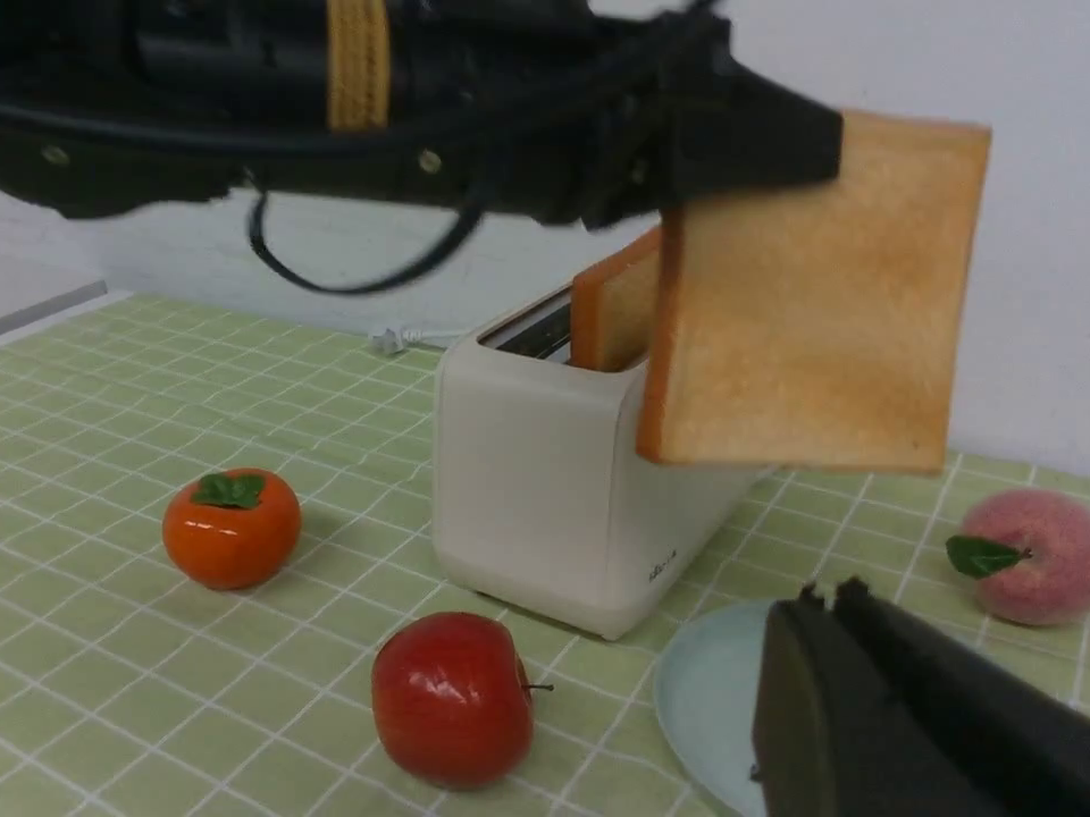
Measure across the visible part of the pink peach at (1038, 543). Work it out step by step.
Actual size: about 7.5 cm
Endpoints: (1027, 489), (1056, 623)
Size in pixels = sqrt((1056 - 1027)^2 + (623 - 489)^2) = 137 px
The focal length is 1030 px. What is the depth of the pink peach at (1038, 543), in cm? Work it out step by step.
Depth = focal length * actual size / size in pixels = 1030 * 7.5 / 137 = 56.4 cm
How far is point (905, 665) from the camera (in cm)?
9.3
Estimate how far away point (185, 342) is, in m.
1.092
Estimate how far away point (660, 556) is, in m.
0.575
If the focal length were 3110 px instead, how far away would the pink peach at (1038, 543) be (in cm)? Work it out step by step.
Depth = focal length * actual size / size in pixels = 3110 * 7.5 / 137 = 170.3 cm
